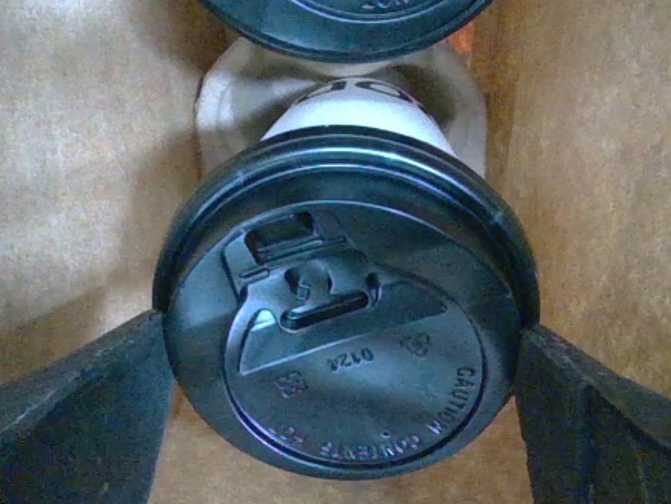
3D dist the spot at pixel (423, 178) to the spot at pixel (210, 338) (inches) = 2.2
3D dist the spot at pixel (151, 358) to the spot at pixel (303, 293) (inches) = 1.3
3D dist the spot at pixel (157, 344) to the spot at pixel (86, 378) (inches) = 1.2
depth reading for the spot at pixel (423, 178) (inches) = 5.1
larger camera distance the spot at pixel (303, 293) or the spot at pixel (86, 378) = spot at pixel (303, 293)
